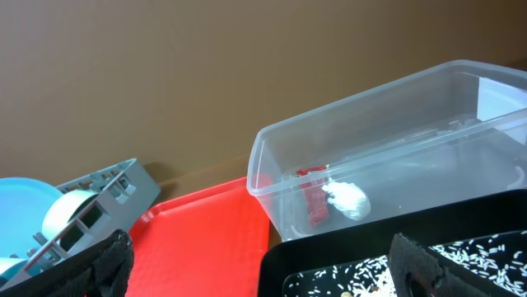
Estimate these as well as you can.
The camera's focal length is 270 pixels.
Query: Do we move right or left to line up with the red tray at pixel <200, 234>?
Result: Left.
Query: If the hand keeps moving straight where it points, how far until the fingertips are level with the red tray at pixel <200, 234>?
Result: ~0.265 meters.
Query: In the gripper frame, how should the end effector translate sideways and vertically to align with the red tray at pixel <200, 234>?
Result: Left: 0.100 meters and down: 0.239 meters.
